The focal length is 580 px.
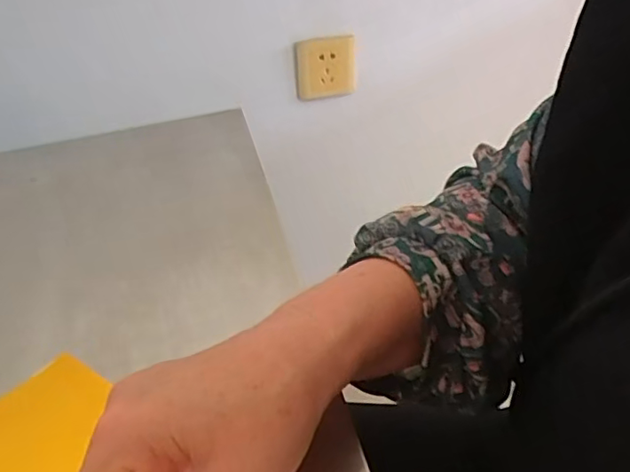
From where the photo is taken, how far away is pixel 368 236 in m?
0.324

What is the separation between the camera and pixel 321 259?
1.010 metres

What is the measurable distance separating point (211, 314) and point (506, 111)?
76.9 cm

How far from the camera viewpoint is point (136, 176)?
18.85 inches

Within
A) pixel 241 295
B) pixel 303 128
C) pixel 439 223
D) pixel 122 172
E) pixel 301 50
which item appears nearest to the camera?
pixel 439 223

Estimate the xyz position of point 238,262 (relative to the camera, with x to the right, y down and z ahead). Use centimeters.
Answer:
(-5.0, 1.7, 37.7)

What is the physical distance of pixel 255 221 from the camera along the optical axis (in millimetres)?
421

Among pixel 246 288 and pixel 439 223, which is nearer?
pixel 439 223

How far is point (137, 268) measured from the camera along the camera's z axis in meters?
0.386

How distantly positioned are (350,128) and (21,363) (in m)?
0.678

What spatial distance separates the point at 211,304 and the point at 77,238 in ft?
0.427

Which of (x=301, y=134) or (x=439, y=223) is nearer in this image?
(x=439, y=223)

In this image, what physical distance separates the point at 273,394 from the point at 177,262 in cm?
18.7

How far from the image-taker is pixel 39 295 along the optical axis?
376mm

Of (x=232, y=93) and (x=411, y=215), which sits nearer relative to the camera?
(x=411, y=215)

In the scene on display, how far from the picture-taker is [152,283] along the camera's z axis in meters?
0.370

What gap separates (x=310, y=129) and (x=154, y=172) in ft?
1.481

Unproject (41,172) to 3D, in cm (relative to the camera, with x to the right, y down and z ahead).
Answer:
(-23.0, -5.3, 49.0)

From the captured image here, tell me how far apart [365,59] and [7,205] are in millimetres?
556

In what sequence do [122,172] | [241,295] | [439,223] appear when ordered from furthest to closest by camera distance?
[122,172], [241,295], [439,223]

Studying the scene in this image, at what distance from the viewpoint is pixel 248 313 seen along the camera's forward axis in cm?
34.4

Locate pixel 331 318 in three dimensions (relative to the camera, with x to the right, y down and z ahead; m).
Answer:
(0.007, 0.036, 0.250)

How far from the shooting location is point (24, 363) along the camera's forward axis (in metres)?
0.328
